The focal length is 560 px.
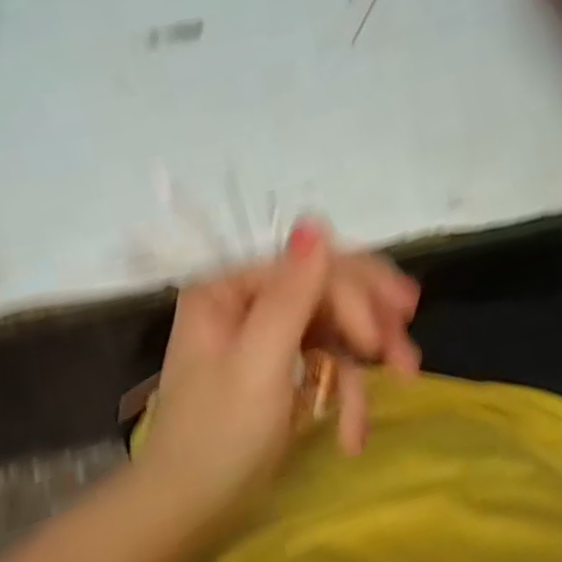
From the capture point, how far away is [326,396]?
0.738 feet

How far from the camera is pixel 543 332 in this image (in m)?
0.586

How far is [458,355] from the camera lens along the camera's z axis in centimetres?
58.4

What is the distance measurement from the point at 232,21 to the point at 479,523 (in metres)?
0.306

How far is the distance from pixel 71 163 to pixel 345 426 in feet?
0.711

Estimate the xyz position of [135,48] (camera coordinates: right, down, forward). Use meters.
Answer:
(-0.085, -0.137, 0.321)

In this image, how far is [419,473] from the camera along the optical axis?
325 millimetres

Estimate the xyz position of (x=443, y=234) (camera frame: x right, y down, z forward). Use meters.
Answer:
(0.087, -0.025, 0.293)

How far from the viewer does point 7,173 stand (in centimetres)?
31.2

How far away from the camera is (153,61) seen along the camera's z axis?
0.325 meters

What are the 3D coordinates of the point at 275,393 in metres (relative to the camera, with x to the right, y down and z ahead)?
(-0.001, 0.037, 0.195)

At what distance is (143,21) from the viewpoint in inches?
12.69

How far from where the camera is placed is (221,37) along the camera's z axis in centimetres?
32.7

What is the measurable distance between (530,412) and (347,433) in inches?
9.92

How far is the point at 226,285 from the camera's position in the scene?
212mm
